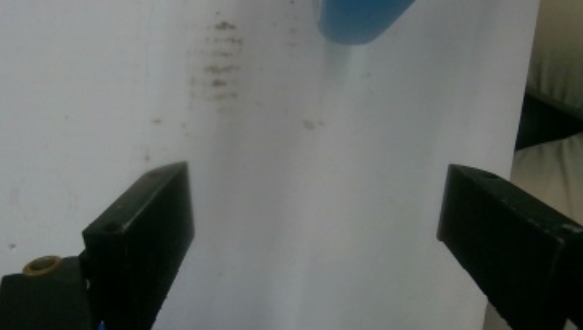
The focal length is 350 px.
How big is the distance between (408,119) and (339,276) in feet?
0.452

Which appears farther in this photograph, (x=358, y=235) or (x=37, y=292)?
(x=358, y=235)

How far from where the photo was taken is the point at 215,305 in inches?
11.49

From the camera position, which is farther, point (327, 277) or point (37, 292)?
point (327, 277)

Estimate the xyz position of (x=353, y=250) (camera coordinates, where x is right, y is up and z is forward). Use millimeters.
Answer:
(51, -70, 285)

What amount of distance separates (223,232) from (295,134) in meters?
0.101

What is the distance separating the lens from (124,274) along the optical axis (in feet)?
0.223

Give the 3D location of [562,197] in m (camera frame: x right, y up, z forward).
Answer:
(0.304, -0.036, 0.397)

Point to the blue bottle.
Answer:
(367,7)

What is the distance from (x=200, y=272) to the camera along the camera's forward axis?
0.955 ft

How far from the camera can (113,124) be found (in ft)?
0.941

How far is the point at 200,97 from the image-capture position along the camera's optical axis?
28.3 cm

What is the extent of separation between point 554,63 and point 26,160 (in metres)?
0.558

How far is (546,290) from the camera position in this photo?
0.068 m

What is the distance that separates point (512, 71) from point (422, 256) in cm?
16.0

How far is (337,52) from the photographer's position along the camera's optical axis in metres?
0.277

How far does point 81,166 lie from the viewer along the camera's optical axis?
29.0 centimetres
